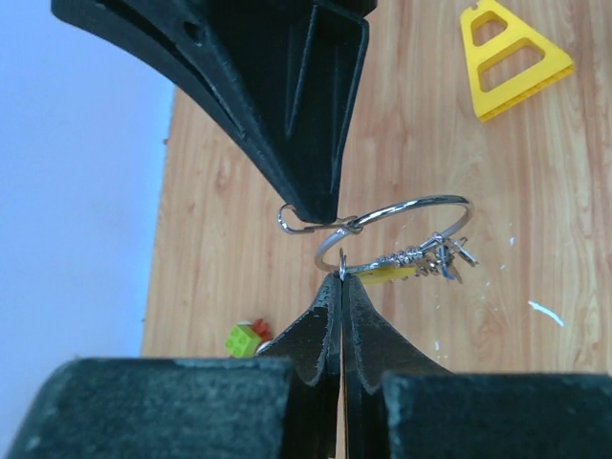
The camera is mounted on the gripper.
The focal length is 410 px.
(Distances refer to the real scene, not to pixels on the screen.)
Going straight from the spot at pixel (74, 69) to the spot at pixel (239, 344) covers 500 millimeters.
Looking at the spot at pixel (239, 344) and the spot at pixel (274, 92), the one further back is the spot at pixel (239, 344).
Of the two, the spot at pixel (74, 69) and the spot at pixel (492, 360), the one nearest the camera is the spot at pixel (492, 360).
